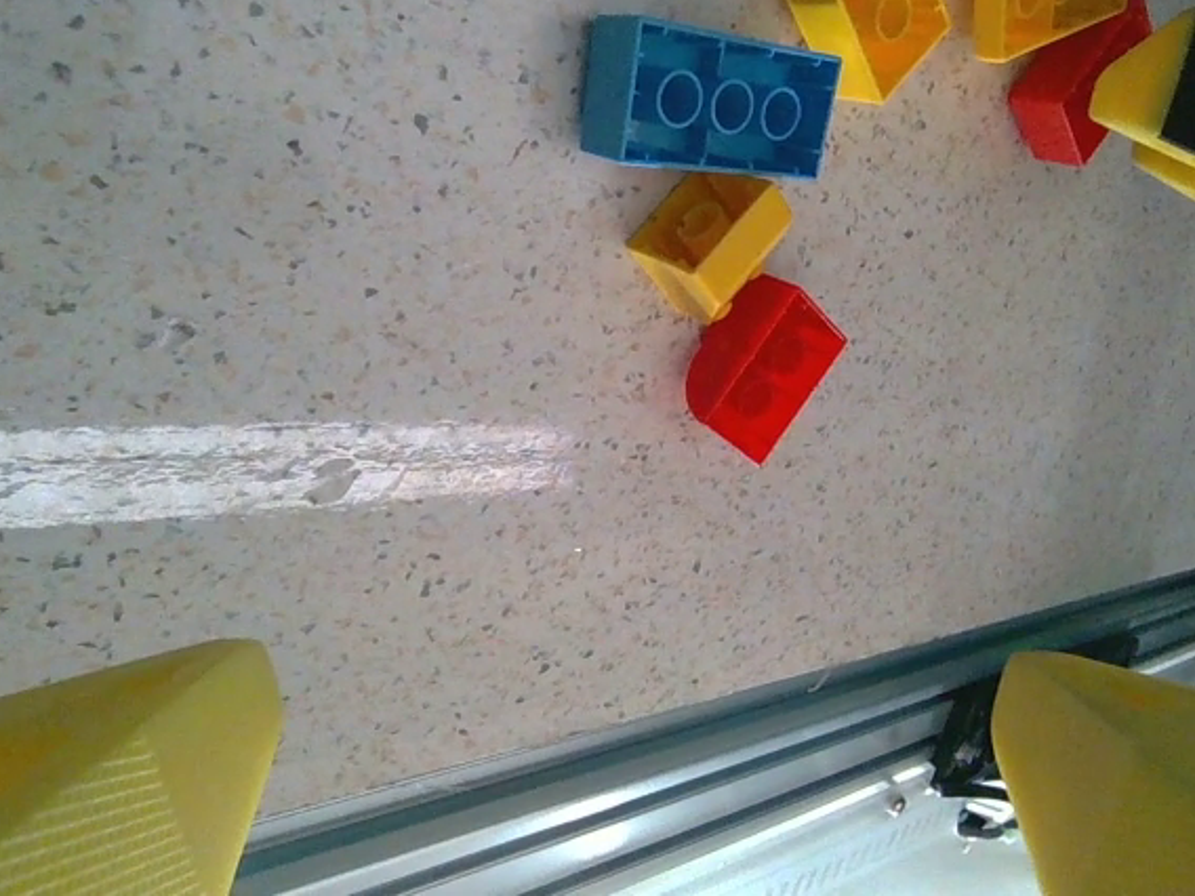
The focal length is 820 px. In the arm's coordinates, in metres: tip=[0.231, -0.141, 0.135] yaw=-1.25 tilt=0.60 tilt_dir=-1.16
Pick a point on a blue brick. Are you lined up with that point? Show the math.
Blue brick: at (705, 97)
Where the gripper would land, going straight down: (329, 352)
Error right in the image ≈ 0.089 m
Error up in the image ≈ 0.053 m
Image right, in the arm's axes = (cos(yaw), sin(yaw)) = (cos(-1.25), sin(-1.25)) = (0.315, -0.949)
Image up, in the arm's axes = (-sin(yaw), cos(yaw)) = (0.949, 0.315)
Move = error right × image right + error up × image up = 0.089 × (0.315, -0.949) + 0.053 × (0.949, 0.315) = (0.078, -0.068) m
Target = tip + move = (0.231, -0.141) + (0.078, -0.068) = (0.309, -0.209) m
Distance to move = √(0.078² + (-0.068)²) = 0.103 m
Lined up (within 0.02 m)? 0.103 ≥ 0.02, so no
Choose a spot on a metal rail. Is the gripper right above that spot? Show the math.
Metal rail: at (792, 772)
Where the gripper would land, going straight down: (329, 352)
Error right in the image ≈ 0.176 m
Error up in the image ≈ -0.250 m
Image right, in the arm's axes = (cos(yaw), sin(yaw)) = (cos(-1.25), sin(-1.25)) = (0.315, -0.949)
Image up, in the arm's axes = (-sin(yaw), cos(yaw)) = (0.949, 0.315)
Move = error right × image right + error up × image up = 0.176 × (0.315, -0.949) + (-0.250) × (0.949, 0.315) = (-0.182, -0.246) m
Target = tip + move = (0.231, -0.141) + (-0.182, -0.246) = (0.049, -0.387) m
Distance to move = √((-0.182)² + (-0.246)²) = 0.306 m
Lined up (within 0.02 m)? 0.306 ≥ 0.02, so no
